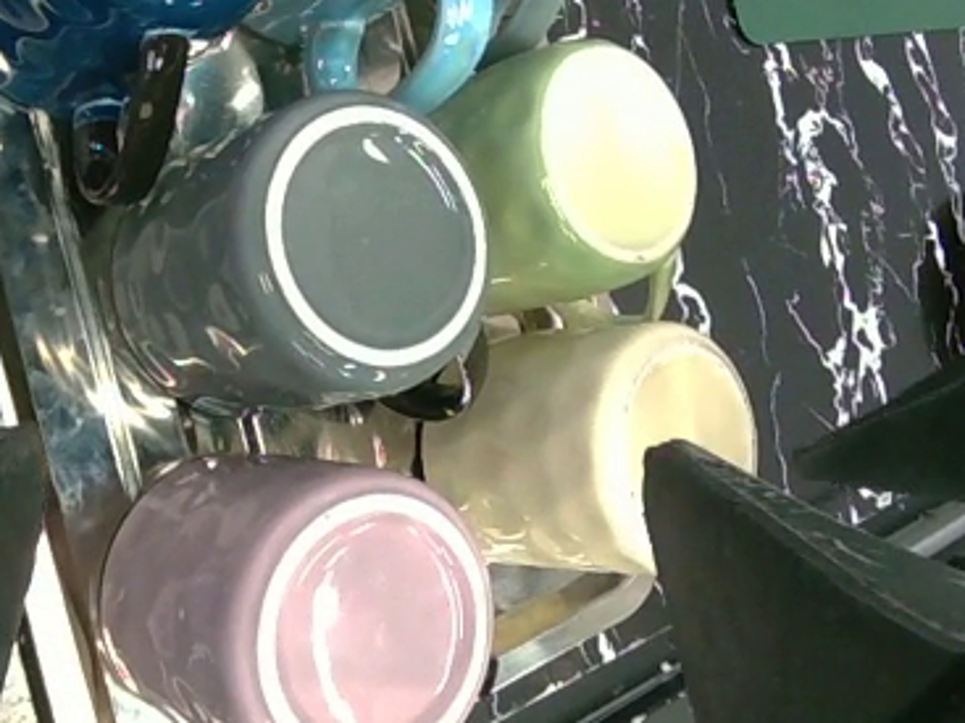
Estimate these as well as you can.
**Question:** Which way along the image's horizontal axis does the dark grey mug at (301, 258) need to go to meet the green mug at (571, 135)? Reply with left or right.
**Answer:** Right.

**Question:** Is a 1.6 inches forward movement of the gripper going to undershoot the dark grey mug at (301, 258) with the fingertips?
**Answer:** Yes.

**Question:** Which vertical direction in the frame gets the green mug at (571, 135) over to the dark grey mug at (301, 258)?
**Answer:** Down.

